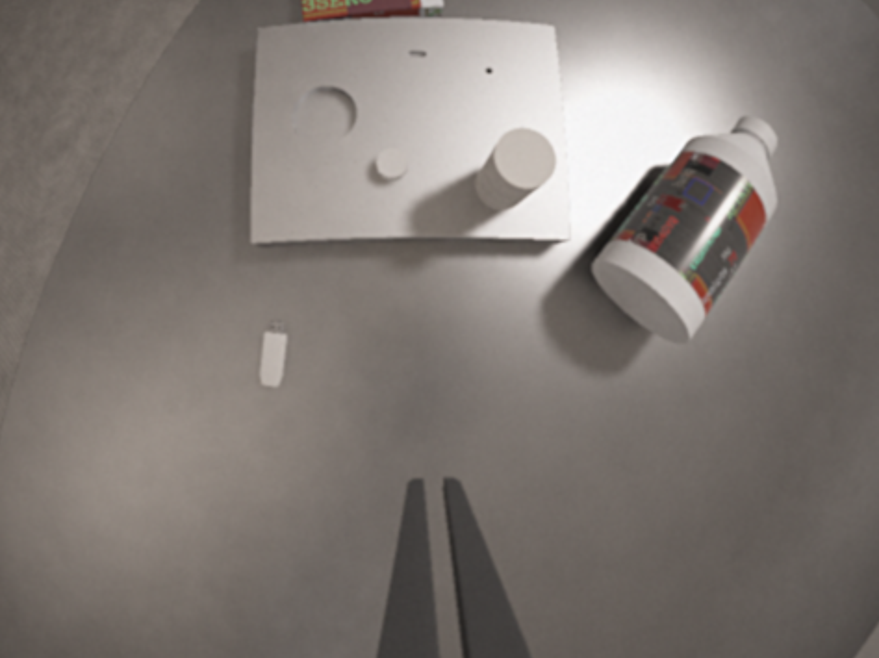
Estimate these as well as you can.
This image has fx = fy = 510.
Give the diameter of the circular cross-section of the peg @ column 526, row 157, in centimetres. 2.9 cm
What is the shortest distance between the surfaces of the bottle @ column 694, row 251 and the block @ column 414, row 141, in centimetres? 1.7 cm
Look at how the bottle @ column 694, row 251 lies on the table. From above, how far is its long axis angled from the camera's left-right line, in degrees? 50°
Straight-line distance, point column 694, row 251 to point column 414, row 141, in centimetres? 15.7 cm
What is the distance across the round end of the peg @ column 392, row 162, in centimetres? 1.6 cm
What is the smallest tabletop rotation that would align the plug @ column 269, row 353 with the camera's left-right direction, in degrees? 81°
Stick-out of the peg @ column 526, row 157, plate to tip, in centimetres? 5.6 cm
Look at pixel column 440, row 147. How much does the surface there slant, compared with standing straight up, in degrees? 90°
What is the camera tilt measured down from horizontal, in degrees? 85°
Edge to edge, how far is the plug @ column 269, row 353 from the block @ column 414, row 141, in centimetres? 4.4 cm
